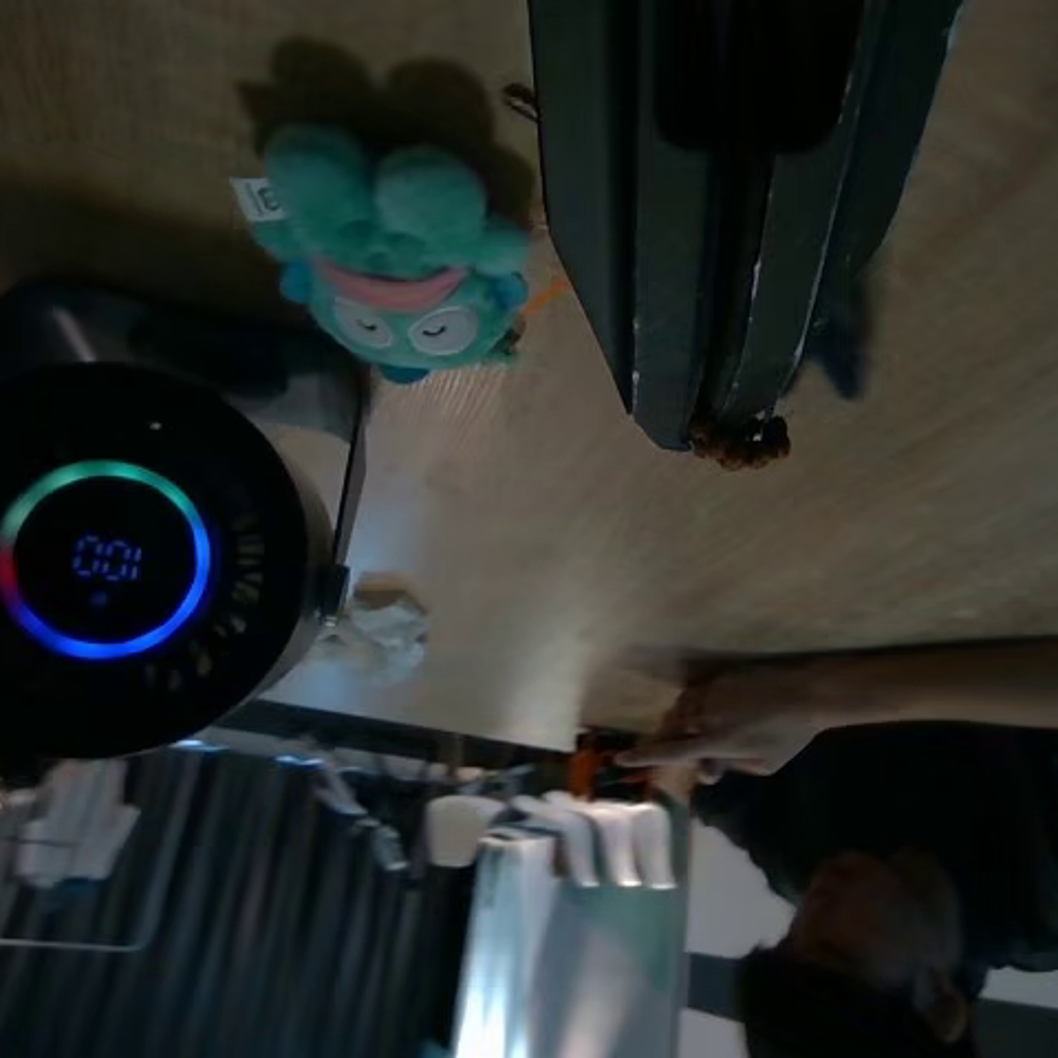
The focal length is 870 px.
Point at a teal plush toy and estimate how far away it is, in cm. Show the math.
Position in the image: (393, 252)
Edge pixels: (254, 234), (525, 285)
Span in the image = sqrt((525 - 254)^2 + (285 - 234)^2) = 276 px
Real span ≈ 8.2 cm
Depth = focal length * real span / span in the image = 870 * 8.2 / 276 = 25.8 cm
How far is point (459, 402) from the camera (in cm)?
37.4
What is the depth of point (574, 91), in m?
0.066
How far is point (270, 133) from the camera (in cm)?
24.8
